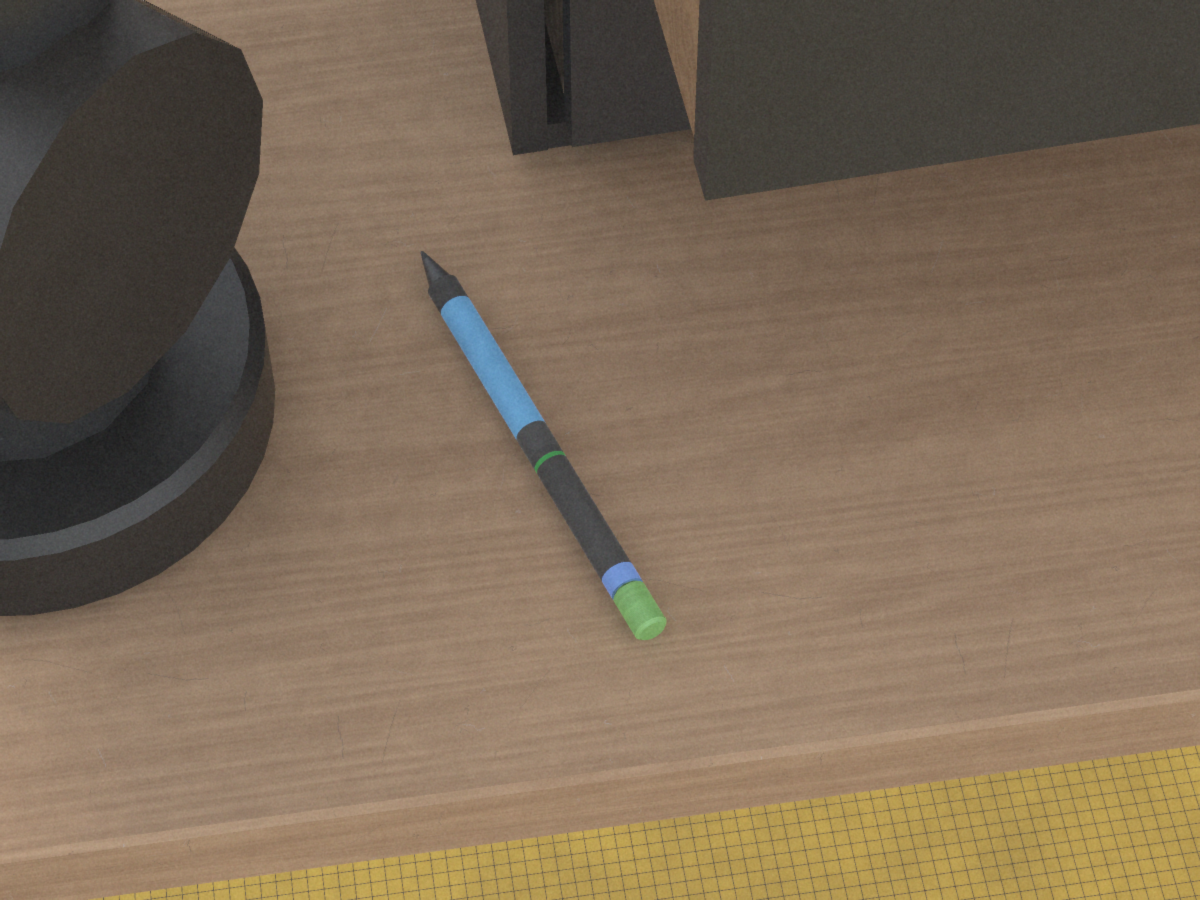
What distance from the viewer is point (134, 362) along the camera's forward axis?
27.49 inches

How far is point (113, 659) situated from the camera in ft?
2.417

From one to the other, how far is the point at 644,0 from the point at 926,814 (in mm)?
861

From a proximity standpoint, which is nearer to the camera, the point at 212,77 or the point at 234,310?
the point at 212,77

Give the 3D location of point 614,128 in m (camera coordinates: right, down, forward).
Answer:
(0.004, -0.096, 0.821)

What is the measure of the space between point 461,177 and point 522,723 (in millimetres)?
190

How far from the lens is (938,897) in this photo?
1.526 metres

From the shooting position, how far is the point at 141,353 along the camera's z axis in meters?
0.699

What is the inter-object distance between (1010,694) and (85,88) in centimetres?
28.8

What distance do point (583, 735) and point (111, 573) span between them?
0.133 metres

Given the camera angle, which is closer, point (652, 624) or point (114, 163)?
point (114, 163)

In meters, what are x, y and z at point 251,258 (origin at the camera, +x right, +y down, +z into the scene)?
(-0.103, -0.057, 0.816)

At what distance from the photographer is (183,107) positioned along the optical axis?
2.169 feet

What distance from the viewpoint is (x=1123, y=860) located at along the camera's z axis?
1539 mm

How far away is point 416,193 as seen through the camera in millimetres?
831

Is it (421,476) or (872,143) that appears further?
(421,476)

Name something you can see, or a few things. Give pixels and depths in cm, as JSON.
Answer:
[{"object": "pen", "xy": [545, 454], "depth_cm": 76.4}]

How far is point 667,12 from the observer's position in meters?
0.623
